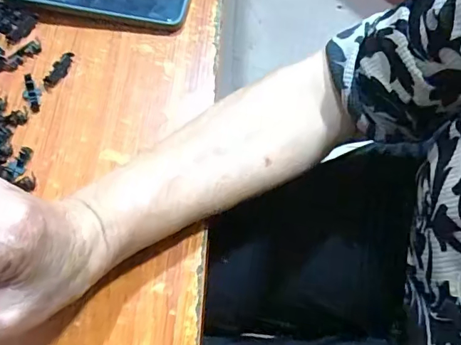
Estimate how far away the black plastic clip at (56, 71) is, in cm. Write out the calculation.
Endpoints: (72, 52), (46, 89)
Physical size ≈ 3.7 cm
Size in pixels = √((72 - 46)² + (89 - 52)²) = 45 px
Focal length ≈ 470 px
Distance from the camera = focal length × physical size / size in pixels = 470 × 3.7 / 45 = 38.6 cm
